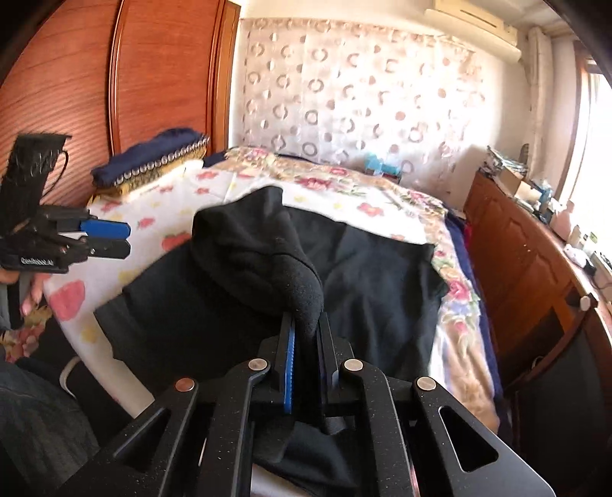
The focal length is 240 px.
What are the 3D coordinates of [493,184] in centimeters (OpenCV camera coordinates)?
(148.8, -60.6, 138.0)

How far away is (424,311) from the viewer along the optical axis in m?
0.226

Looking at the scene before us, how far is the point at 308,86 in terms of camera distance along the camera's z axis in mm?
1727

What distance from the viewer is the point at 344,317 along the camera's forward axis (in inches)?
8.58

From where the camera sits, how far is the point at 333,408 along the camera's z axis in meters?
0.068

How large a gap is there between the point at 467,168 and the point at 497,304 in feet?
4.298

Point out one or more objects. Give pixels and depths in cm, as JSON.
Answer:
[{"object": "black garment", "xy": [363, 275], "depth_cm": 26.3}]

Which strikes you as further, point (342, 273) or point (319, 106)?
point (319, 106)

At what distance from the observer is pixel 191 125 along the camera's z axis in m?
1.096

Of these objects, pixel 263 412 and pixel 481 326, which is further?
pixel 481 326

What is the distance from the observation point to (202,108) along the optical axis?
1118 millimetres

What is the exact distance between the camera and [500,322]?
1.029 metres

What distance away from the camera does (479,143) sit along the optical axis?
1.512 meters

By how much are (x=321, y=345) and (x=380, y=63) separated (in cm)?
224.7

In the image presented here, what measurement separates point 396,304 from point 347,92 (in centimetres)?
210.8

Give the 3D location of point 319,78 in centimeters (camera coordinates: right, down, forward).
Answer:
(13.2, -162.0, 165.3)

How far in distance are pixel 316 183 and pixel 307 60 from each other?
1380 mm

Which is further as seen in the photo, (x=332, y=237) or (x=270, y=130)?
(x=270, y=130)
